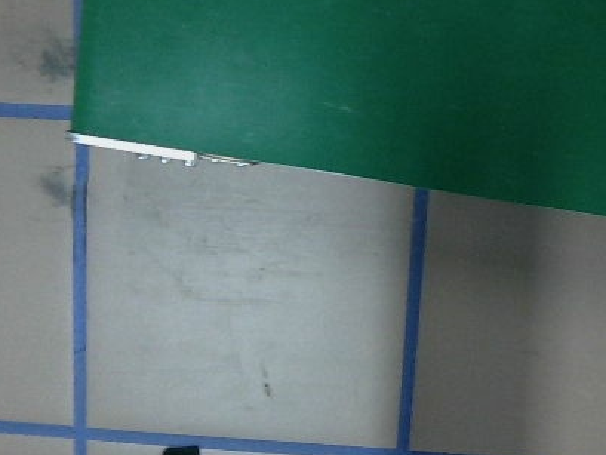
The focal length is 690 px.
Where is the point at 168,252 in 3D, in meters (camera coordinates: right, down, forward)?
(-0.097, 0.018, 0.506)

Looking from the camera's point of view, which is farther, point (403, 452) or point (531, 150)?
point (403, 452)

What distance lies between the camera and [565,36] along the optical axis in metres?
0.397

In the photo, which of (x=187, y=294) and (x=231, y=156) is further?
(x=187, y=294)

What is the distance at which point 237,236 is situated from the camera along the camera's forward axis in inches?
19.66

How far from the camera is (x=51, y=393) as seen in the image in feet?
1.740

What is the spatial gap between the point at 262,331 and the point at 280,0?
0.772 feet

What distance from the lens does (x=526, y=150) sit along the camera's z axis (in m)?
0.403

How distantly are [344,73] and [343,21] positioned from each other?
0.031m

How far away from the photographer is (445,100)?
0.404 metres

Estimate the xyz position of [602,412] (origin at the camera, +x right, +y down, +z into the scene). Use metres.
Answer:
(0.222, 0.138, 0.497)

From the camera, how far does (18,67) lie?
49.3 cm

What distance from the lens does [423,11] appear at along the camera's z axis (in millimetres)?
400

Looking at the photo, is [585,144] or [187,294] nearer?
[585,144]

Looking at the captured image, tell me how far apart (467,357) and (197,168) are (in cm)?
23.9

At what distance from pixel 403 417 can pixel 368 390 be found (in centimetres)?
3.4

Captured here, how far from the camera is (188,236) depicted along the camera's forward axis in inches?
19.78

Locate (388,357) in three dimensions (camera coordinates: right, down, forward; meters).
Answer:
(0.063, 0.096, 0.504)

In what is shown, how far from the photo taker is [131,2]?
40.9 cm

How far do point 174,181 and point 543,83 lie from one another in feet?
0.853

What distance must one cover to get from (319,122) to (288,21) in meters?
0.062
